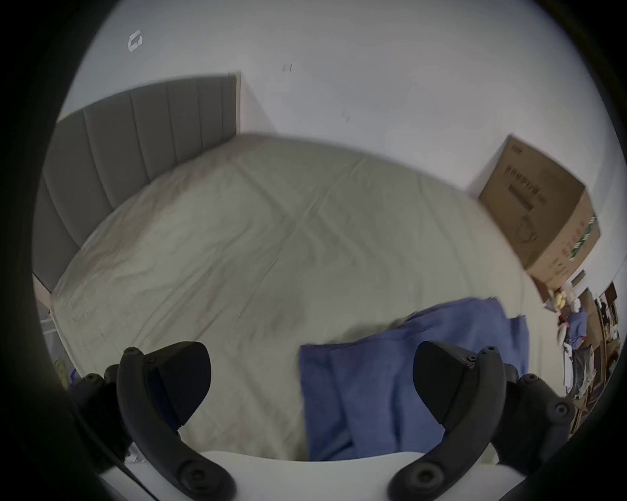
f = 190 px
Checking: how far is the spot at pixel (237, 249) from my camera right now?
Estimated at 31.2 cm.
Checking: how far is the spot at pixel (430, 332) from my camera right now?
Estimated at 24.2 cm.
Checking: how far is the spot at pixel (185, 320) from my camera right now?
Estimated at 21.3 cm.
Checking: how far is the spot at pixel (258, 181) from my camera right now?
Estimated at 47.9 cm.
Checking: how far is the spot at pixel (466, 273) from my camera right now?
Estimated at 35.4 cm.
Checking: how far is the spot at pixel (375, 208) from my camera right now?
Estimated at 46.6 cm.
